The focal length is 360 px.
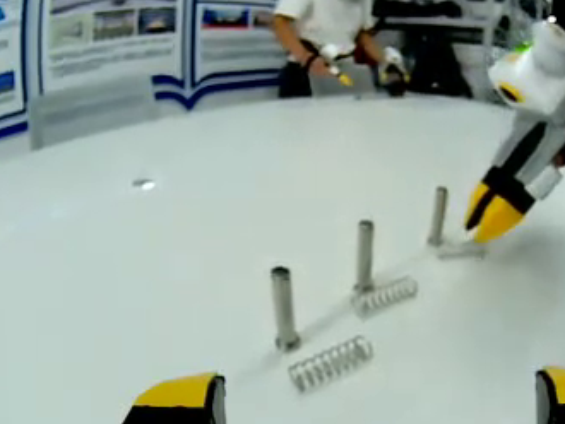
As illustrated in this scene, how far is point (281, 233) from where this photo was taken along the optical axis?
1.242 ft

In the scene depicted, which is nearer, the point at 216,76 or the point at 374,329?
the point at 374,329

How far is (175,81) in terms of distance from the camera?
7.299ft

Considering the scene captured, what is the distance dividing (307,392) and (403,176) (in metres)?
0.41

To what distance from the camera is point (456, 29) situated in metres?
2.13

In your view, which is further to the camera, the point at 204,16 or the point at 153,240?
the point at 204,16

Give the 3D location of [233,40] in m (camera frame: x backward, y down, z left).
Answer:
(-2.361, -1.195, 0.399)

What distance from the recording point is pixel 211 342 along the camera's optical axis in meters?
0.24

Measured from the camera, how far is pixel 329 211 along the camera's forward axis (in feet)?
1.38

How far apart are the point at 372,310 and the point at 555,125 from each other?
0.22 meters

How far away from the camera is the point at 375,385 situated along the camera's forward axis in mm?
194

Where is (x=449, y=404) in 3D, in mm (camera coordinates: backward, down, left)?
(-171, 113, -89)

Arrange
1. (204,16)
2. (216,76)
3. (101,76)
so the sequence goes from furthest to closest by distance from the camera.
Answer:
(216,76) > (204,16) > (101,76)

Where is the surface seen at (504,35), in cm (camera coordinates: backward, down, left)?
(-232.3, -150.3, -174.5)

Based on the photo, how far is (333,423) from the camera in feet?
0.57

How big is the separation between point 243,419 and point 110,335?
0.13 meters

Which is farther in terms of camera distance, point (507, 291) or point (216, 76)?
point (216, 76)

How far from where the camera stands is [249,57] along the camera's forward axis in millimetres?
2485

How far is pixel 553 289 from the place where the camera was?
0.25 metres

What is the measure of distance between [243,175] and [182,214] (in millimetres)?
150

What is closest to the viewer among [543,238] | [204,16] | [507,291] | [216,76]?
[507,291]

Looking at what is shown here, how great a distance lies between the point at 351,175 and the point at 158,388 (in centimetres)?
47.6

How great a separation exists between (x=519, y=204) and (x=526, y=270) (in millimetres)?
71
